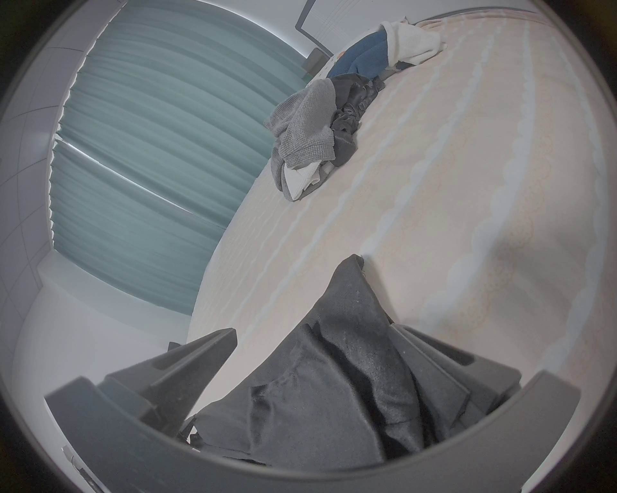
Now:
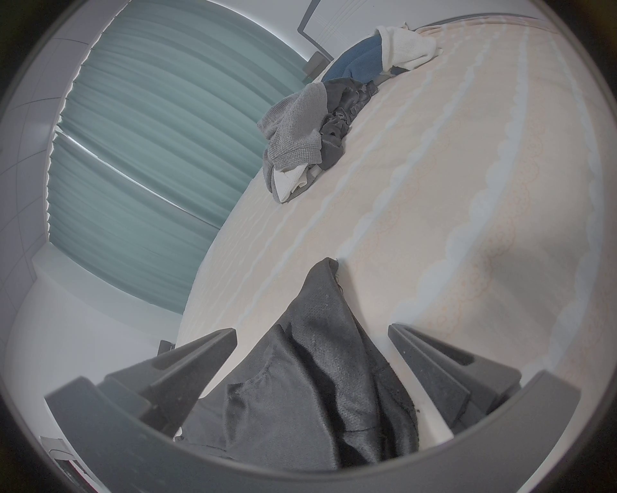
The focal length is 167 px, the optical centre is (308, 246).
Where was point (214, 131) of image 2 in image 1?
[216, 131]
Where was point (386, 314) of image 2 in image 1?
[417, 308]
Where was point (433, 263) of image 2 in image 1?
[460, 256]
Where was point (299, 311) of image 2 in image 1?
[327, 309]
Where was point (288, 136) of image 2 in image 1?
[301, 133]
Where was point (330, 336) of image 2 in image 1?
[363, 332]
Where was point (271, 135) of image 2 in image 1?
[281, 133]
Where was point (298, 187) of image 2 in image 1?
[311, 184]
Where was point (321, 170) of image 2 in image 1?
[334, 167]
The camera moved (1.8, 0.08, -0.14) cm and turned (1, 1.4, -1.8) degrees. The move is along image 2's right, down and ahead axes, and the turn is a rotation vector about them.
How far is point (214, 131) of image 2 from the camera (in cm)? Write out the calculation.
Match in image 1: (216, 131)
Lens distortion: too large to triangulate
Depth ≈ 107.6 cm
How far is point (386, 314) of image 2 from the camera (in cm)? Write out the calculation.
Match in image 1: (417, 308)
Lens distortion: too large to triangulate
Depth ≈ 9.5 cm
